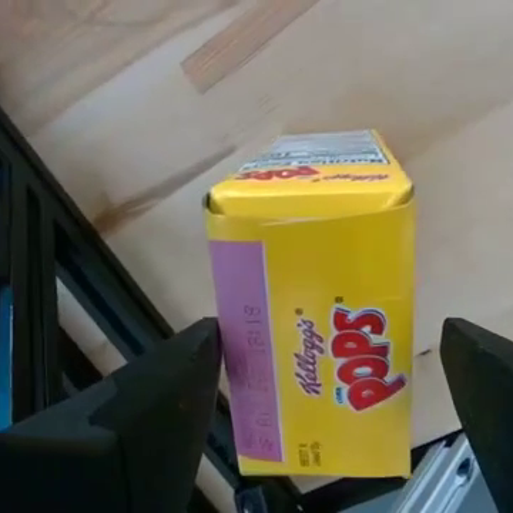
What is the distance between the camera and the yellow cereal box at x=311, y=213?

8.6 centimeters

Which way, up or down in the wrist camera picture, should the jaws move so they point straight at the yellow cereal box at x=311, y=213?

Up

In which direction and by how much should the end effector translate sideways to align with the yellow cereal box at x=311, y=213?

0.7 centimeters left

